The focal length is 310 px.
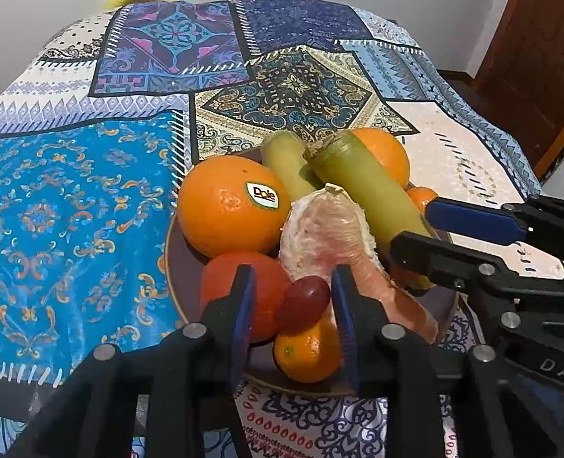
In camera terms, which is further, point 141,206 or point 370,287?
point 141,206

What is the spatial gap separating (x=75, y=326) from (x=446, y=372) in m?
0.190

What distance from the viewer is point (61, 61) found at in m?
0.270

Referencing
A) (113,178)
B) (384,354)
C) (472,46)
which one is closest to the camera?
(384,354)

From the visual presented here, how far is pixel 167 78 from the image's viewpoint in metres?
0.318

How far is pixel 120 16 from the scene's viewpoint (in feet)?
1.090

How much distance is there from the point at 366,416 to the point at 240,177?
15.3 cm

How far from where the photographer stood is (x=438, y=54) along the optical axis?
4.932 feet

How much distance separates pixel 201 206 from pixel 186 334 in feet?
0.285

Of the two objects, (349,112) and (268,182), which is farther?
(349,112)

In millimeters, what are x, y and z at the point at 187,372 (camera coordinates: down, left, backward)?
(36, 23, -67)

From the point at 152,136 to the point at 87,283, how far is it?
0.150 m

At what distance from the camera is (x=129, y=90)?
291 millimetres

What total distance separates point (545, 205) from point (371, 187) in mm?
107

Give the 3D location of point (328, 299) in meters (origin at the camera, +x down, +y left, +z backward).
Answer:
(0.032, -0.021, -0.135)

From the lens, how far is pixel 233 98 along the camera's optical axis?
1.017 feet

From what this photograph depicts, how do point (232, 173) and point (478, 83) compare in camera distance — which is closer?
point (232, 173)

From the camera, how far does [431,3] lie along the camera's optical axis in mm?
1169

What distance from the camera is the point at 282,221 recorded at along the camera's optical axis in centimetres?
16.8

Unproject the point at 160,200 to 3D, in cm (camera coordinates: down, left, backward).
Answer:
(-1.9, 8.6, -20.5)

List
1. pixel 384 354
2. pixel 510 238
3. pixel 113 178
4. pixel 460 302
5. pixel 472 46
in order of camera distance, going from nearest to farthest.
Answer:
pixel 384 354, pixel 510 238, pixel 460 302, pixel 113 178, pixel 472 46

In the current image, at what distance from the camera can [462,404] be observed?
0.059 metres

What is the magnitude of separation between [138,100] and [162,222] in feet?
0.602
